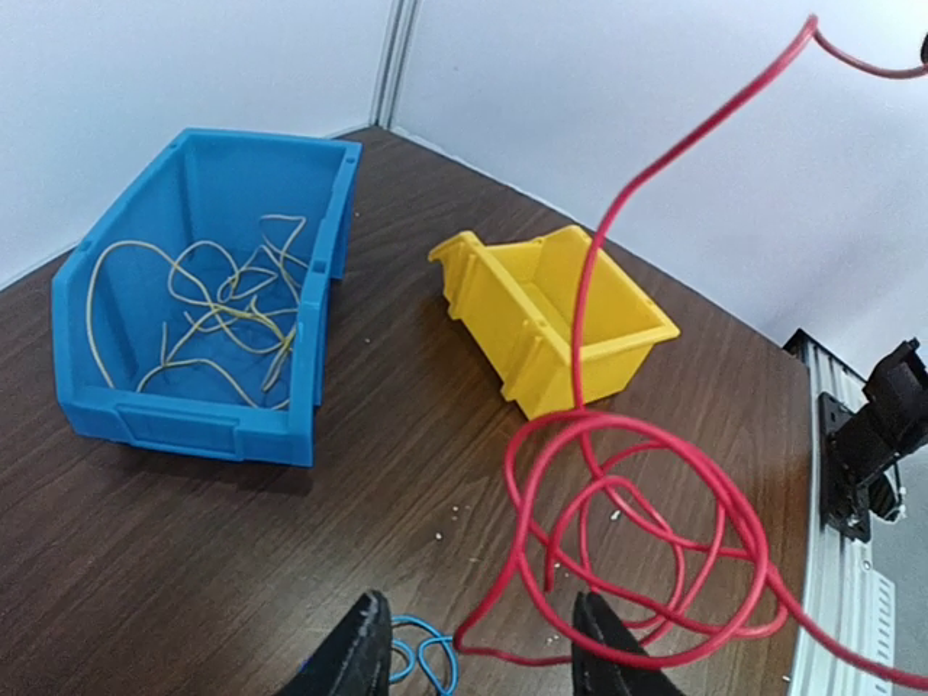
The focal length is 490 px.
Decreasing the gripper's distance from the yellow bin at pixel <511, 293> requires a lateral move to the right.
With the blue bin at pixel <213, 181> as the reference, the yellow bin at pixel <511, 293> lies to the right in the picture.
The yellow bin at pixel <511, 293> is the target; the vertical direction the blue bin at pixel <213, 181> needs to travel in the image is down.
